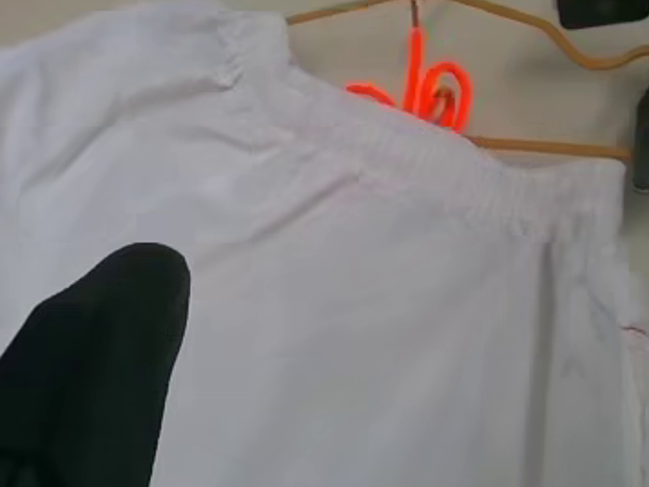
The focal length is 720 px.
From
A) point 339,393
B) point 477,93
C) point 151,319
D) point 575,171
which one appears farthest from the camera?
point 477,93

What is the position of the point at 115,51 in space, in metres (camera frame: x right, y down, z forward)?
(-0.100, -0.092, 0.344)

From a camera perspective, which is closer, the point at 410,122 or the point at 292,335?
the point at 292,335

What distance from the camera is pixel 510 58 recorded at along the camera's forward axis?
13.39 inches

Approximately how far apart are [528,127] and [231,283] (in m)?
0.145

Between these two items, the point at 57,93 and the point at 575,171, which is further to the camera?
the point at 57,93

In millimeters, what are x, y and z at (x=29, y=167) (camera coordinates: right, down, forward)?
(-123, -32, 303)

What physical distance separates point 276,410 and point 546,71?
0.689ft

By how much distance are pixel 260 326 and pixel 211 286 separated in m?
0.027

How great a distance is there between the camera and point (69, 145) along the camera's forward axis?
30.9 centimetres

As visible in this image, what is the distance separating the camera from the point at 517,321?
224mm

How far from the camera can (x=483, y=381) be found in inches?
8.39

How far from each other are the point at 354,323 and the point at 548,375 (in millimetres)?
63

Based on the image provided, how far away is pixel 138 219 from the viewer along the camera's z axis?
0.913ft

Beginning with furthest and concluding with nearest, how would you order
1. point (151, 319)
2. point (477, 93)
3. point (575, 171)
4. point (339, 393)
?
point (477, 93), point (575, 171), point (339, 393), point (151, 319)

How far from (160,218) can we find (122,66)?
99mm

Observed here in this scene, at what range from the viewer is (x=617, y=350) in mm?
211

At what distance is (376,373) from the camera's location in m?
0.221

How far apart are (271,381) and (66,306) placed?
0.149 meters

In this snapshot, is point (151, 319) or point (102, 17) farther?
point (102, 17)

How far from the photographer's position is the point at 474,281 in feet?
0.777

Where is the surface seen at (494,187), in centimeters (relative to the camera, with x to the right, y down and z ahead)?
(6.4, -2.1, 26.4)

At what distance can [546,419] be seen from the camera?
203 millimetres
